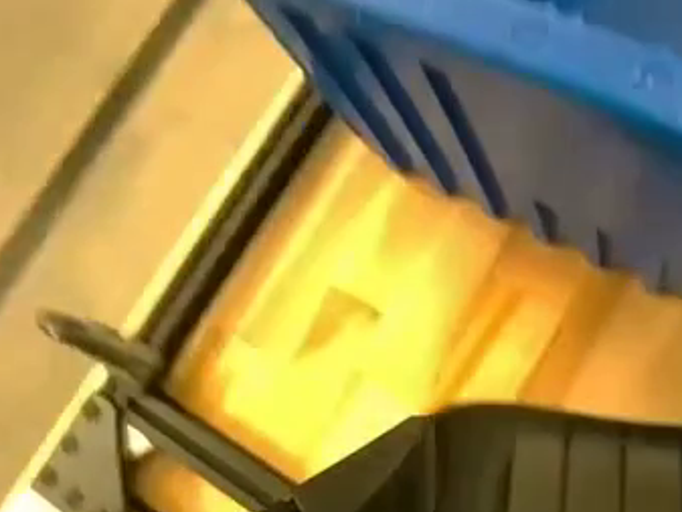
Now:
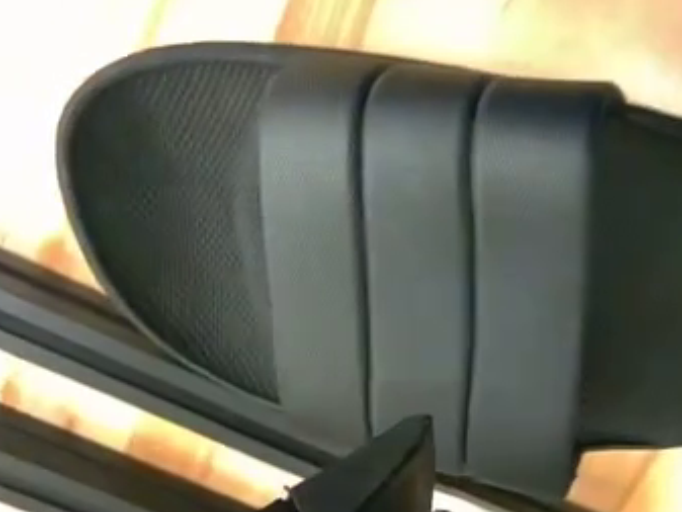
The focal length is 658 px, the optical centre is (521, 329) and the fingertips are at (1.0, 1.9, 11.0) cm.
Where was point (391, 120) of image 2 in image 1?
[584, 442]
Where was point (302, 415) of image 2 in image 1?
out of view
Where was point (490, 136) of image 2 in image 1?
[635, 451]
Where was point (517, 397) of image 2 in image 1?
out of view
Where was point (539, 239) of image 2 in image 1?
[658, 500]
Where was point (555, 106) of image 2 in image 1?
[666, 439]
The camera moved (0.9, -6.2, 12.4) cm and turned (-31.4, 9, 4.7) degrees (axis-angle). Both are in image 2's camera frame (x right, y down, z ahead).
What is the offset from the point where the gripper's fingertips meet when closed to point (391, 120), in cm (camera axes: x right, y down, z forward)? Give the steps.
In image 1: (584, 442)
Lens distortion: small
Corrected for the turn = (584, 442) rotated by (31.4, -9, -4.7) degrees = (472, 66)
Disparity in x = 472 − 391 = 81 px
Pixels from centre = 472 − 521 = -49 px
Depth = (focal length × move right − pixels from centre × move ahead) ÷ disparity = (658 × 0.9 − (-49) × 12.4) ÷ 81 = (592.2 − (-607.6)) ÷ 81 = 1199.8 ÷ 81 = 14.8 cm
Right of the camera = (x − centre x) × depth ÷ focal length = (391 − 521) × 14.8 ÷ 658 = -2.9 cm
Down from the camera = (y − centre y) × depth ÷ focal length = (120 − 329) × 14.8 ÷ 658 = -4.7 cm
Offset = (right, down, depth) − fingertips = (-2.9, -4.7, 14.8) − (1.0, 1.9, 11.0) = (-3.9, -6.6, 3.8) cm
Between the fingers? no
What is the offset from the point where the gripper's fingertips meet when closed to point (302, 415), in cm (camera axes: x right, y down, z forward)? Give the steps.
In image 1: out of view, so can't triangulate
Depth ≈ 17.6 cm
Right of the camera = (x − centre x) × depth ÷ focal length = (302 − 521) × 17.6 ÷ 658 = -5.9 cm
Down from the camera = (y − centre y) × depth ÷ focal length = (415 − 329) × 17.6 ÷ 658 = 2.3 cm
Offset = (right, down, depth) − fingertips = (-5.9, 2.3, 17.6) − (1.0, 1.9, 11.0) = (-6.9, 0.4, 6.6) cm
Between the fingers? no
